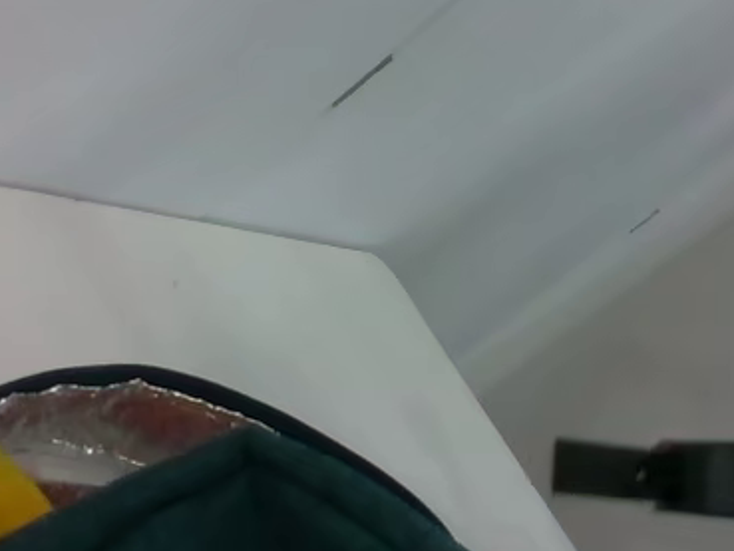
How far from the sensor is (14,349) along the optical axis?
0.476 metres

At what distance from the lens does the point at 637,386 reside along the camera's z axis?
1.659 meters

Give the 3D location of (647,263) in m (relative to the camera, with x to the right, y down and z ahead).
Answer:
(0.363, -0.015, 1.566)

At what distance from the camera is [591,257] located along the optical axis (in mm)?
1357

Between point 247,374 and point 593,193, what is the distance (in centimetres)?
58.9

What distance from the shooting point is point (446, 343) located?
51.67 inches

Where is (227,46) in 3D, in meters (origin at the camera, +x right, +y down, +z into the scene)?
(-0.063, -0.103, 0.551)

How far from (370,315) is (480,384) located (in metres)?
0.845

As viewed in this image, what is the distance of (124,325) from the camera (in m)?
0.555

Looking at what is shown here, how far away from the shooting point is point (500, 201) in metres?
0.987

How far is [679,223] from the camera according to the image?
4.816 feet

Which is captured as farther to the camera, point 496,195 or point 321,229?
point 496,195

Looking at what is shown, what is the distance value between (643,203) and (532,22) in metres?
0.595

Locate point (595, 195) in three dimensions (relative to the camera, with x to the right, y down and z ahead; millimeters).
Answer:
(215, -75, 1140)

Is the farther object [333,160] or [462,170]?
[462,170]

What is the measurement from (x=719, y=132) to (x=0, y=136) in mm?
846

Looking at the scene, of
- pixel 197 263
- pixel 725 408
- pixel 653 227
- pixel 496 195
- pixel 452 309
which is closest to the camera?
pixel 197 263

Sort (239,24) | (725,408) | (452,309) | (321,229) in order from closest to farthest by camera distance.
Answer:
(239,24) → (321,229) → (452,309) → (725,408)

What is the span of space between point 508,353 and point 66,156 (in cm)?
106.6

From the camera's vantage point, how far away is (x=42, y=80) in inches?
19.49

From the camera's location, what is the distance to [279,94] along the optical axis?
0.616m

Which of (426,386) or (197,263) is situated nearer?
(197,263)

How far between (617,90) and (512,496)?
31.4cm
